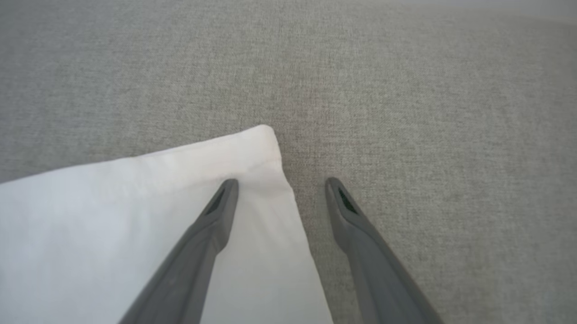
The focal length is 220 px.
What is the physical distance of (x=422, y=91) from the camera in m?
0.119

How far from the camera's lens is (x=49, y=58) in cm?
12.5

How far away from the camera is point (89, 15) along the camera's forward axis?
5.34 inches

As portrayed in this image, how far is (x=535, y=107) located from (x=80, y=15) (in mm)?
284

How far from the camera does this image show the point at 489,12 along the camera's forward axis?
0.135 m

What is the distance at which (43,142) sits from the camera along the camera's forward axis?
0.100m

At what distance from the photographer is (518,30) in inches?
5.17

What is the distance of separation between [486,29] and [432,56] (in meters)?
0.046

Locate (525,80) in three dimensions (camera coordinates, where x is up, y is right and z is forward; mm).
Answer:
(56, 137, 120)

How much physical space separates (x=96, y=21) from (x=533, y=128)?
266 millimetres

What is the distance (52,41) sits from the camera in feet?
0.426

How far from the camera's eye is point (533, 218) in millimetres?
97

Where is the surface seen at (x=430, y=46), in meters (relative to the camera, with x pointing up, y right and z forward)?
(0.077, 0.084, 0.128)

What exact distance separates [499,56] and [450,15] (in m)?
0.039

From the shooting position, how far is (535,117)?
0.372 feet

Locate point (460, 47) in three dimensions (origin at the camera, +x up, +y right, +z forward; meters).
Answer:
(0.078, 0.103, 0.127)
